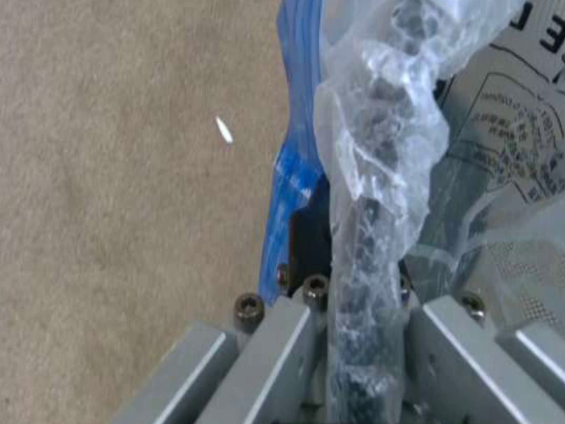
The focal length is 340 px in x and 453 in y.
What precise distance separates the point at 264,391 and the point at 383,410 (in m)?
0.04

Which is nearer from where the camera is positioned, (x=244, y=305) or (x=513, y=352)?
(x=513, y=352)

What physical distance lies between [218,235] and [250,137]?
0.10 meters

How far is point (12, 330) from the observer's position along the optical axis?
0.42 metres

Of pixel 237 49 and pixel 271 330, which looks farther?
pixel 237 49

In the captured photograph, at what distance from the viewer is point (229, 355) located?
0.09m

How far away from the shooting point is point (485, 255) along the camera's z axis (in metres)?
0.27

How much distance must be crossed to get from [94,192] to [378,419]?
42.8 cm

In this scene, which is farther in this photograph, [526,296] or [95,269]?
[95,269]

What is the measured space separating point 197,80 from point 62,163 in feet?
0.59

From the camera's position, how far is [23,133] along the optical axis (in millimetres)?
429

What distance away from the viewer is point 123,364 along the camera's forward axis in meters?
0.42

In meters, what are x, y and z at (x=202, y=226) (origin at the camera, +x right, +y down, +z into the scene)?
(-0.098, 0.013, 0.430)

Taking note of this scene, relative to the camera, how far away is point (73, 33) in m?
0.43

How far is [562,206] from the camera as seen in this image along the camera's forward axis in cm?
22.0

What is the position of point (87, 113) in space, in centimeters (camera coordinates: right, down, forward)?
(-23.9, -9.1, 43.0)

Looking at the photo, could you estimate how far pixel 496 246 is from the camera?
26.3 cm

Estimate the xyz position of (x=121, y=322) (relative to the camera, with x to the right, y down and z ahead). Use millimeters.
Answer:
(-194, 100, 423)

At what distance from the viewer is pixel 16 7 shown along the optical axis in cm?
43.5

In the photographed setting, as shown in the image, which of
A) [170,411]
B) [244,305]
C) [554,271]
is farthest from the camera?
[554,271]

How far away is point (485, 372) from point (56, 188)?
1.572 feet

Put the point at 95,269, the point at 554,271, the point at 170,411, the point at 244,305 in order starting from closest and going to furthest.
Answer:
the point at 170,411 < the point at 244,305 < the point at 554,271 < the point at 95,269

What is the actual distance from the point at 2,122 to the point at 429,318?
0.52 m
